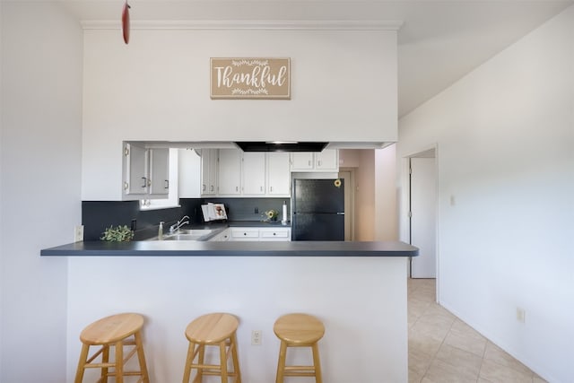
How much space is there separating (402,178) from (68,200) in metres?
4.03

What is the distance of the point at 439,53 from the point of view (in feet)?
6.69

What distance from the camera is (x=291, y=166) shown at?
3.70 meters

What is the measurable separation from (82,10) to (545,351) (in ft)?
13.3

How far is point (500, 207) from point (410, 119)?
1915 mm

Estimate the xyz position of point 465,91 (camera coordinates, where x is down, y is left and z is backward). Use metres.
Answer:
(-1.10, -1.94, -2.51)

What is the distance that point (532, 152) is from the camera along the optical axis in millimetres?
1825

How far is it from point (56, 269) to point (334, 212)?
2.87 meters

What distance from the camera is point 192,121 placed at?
1.64 meters

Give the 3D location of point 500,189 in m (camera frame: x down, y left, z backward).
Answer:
(-0.02, -1.94, -2.10)

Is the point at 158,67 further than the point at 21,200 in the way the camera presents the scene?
Yes

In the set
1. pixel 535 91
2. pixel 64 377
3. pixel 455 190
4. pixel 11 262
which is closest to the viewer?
pixel 11 262

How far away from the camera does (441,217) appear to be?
289 cm

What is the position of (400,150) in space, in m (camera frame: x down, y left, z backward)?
(-0.68, -1.88, -3.82)

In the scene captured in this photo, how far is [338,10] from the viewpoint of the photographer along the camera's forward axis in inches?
59.4

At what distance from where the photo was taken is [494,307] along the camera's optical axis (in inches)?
84.9

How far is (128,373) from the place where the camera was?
138 cm

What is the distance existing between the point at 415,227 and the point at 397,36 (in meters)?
2.91

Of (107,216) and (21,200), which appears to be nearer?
(21,200)

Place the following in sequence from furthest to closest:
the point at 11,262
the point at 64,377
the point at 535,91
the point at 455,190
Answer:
the point at 455,190
the point at 535,91
the point at 64,377
the point at 11,262

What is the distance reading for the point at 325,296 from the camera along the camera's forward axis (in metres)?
1.55

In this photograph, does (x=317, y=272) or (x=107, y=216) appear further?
(x=107, y=216)

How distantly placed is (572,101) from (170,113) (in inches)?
109
